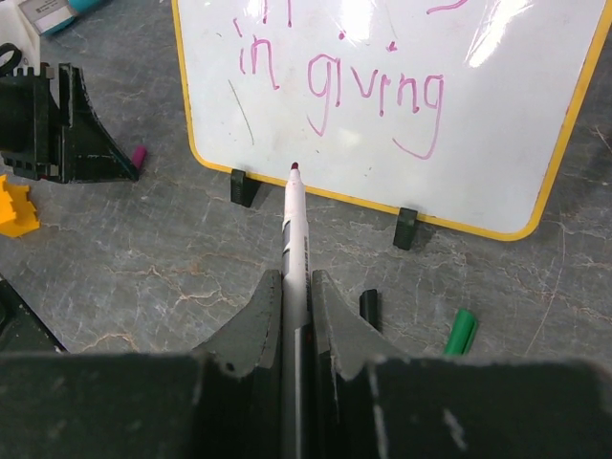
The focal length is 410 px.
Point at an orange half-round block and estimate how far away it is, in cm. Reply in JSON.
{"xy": [11, 209], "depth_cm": 44.2}
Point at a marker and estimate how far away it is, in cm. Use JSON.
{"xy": [295, 225], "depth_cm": 15.3}
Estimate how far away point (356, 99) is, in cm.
29.5
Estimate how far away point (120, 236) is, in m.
0.423
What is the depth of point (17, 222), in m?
0.446
